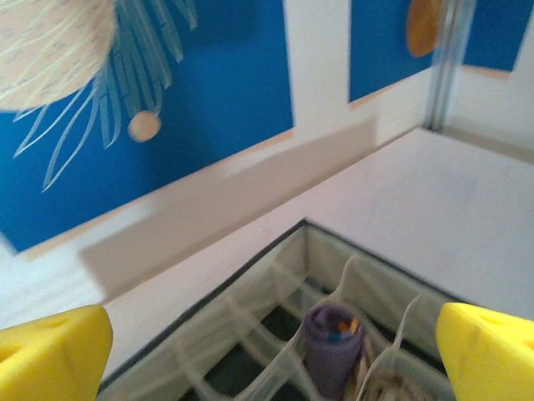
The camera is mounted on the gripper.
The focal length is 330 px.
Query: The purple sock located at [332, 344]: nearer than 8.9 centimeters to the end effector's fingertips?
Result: No
